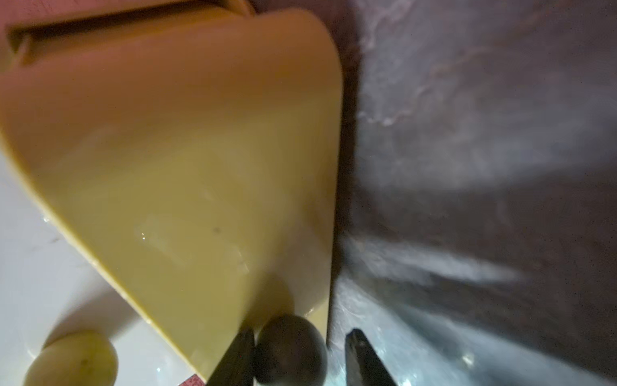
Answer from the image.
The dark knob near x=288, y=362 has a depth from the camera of 86 mm.
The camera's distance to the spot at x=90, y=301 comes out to 99 mm.
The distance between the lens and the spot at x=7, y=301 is 80 mm.
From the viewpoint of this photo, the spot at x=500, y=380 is 67 mm away.
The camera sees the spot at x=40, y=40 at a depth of 67 mm.
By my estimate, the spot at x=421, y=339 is 87 mm from the camera.
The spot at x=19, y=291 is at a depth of 81 mm.
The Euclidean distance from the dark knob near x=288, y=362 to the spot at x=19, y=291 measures 87 mm.
